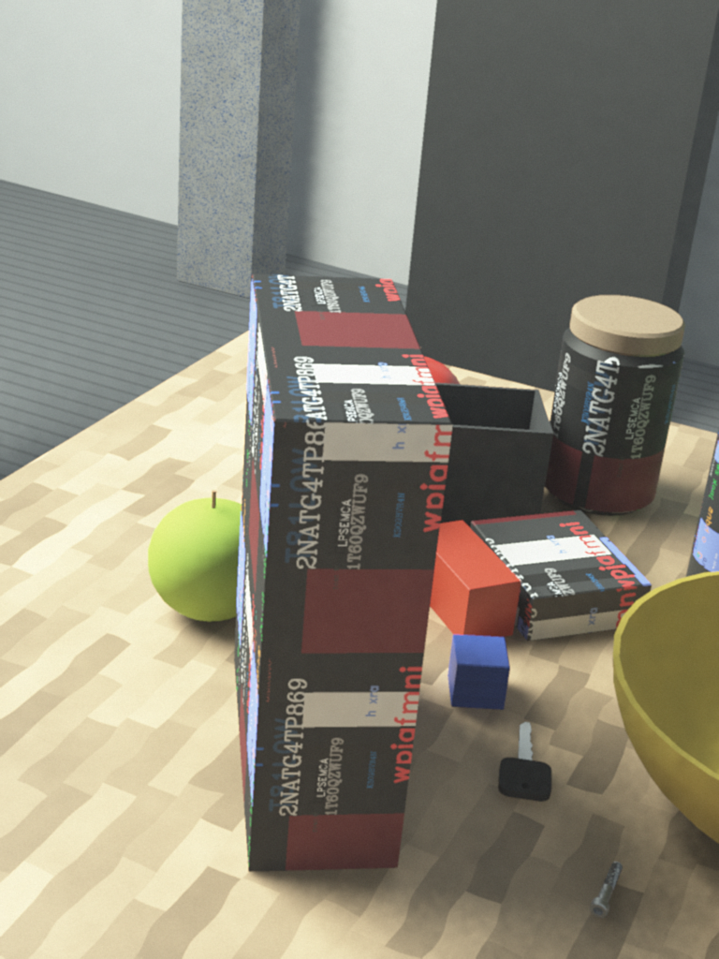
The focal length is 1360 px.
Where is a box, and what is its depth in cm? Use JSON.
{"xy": [333, 568], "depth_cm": 50.8}
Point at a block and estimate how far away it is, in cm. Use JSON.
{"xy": [478, 671], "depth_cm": 67.6}
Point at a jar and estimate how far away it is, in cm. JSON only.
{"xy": [613, 404], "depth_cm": 83.9}
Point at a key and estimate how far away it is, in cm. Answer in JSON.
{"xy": [524, 773], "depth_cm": 64.0}
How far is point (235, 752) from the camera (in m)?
0.642
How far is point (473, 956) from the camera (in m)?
0.542
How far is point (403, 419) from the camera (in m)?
0.485
